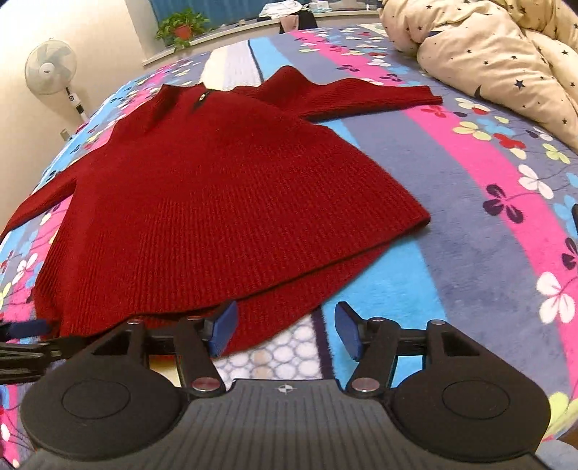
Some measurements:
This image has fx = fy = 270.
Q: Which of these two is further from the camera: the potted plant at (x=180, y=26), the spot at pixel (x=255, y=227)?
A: potted plant at (x=180, y=26)
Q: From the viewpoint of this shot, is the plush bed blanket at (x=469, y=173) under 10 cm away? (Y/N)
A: N
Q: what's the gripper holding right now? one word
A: nothing
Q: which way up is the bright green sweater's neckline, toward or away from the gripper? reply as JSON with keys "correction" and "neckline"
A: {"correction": "the sweater is dark red, not green", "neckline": "away from the gripper"}
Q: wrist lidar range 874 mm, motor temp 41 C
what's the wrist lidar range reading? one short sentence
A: The wrist lidar range reads 874 mm.
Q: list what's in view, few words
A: sweater, floral bedsheet, quilt, fan, potted plant, black gripper
